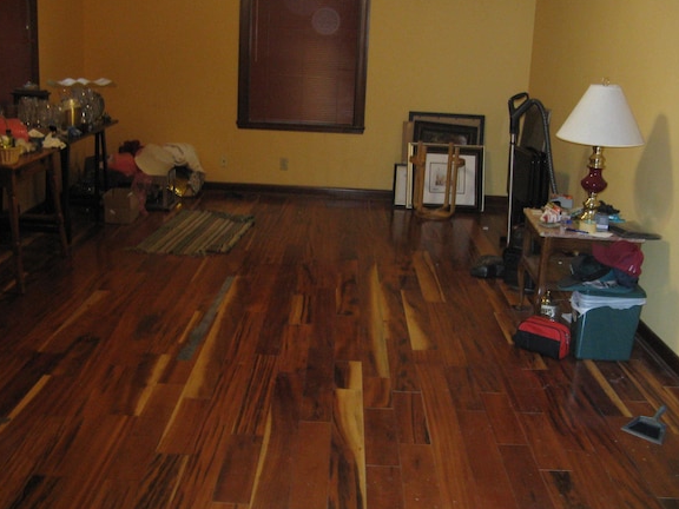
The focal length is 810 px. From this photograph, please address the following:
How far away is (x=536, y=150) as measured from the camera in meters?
5.72

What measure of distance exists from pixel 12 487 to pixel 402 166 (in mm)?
5112

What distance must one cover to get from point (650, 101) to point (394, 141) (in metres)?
3.37

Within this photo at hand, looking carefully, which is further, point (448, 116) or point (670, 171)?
point (448, 116)

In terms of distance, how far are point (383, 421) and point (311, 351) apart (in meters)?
0.76

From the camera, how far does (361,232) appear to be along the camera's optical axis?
6304mm

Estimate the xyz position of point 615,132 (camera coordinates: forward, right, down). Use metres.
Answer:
(3.90, 1.34, -0.59)

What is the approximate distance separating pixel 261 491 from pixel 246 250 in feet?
10.1

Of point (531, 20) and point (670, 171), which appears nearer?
point (670, 171)

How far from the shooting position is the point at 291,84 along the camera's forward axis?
7.34m

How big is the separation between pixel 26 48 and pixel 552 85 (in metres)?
4.06

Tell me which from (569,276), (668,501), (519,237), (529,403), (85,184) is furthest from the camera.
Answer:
(85,184)

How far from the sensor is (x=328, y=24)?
7227 mm

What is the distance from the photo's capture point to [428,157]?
23.3 ft

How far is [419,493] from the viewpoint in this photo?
8.98 ft

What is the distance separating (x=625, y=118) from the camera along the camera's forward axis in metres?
3.93

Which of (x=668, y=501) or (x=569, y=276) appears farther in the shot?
(x=569, y=276)

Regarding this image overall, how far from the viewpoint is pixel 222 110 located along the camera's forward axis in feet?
24.4

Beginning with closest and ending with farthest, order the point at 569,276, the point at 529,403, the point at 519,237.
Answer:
the point at 529,403 → the point at 569,276 → the point at 519,237

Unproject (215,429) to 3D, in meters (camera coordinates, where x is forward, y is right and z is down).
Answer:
(3.10, -0.48, 0.67)

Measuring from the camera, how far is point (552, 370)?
3.80m

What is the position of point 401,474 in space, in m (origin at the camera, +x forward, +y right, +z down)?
(2.85, 0.22, 0.78)

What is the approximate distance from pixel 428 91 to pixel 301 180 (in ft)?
4.73
